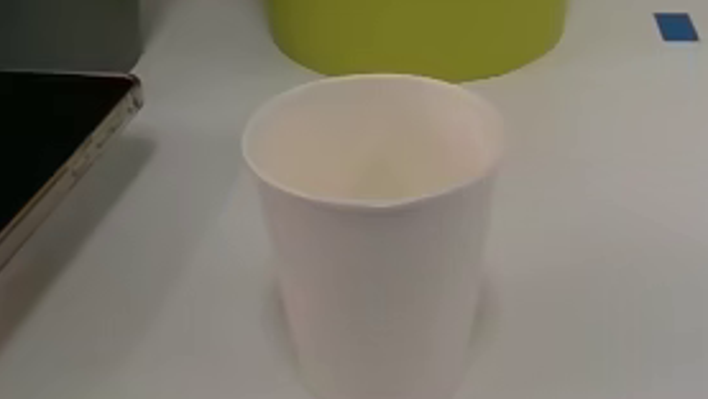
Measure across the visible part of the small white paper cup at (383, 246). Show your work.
Real size ~ 5.4 cm
Endpoints: (274, 246), (481, 246)
Size in the image = 481 - 274 = 207 px
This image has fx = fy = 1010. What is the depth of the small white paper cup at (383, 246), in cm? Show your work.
Depth = focal length * real size / size in the image = 1010 * 5.4 / 207 = 26.3 cm
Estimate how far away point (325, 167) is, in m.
0.303
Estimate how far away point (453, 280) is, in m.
0.265
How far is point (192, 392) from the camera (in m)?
0.301
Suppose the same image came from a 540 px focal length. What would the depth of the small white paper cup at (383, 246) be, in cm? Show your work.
Depth = focal length * real size / size in the image = 540 * 5.4 / 207 = 14.1 cm
